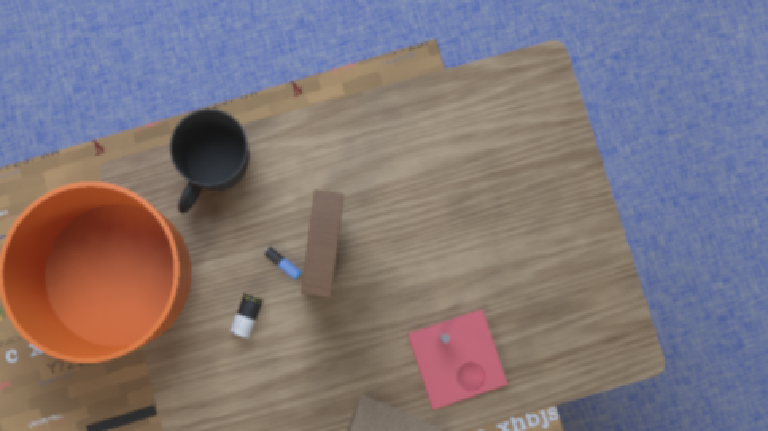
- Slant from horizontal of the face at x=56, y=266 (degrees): 1
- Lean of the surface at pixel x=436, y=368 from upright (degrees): 90
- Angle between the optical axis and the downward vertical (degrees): 6
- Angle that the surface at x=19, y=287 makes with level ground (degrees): 88
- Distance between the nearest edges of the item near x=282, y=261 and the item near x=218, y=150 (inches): 3.5
